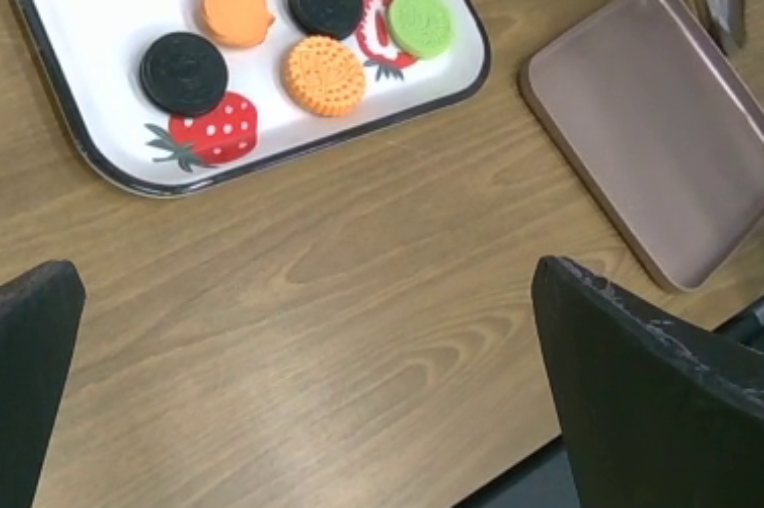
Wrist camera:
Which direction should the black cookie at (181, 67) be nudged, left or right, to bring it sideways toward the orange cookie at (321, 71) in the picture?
right
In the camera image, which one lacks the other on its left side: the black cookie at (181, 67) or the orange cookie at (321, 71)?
the black cookie
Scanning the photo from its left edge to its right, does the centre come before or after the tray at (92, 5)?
after
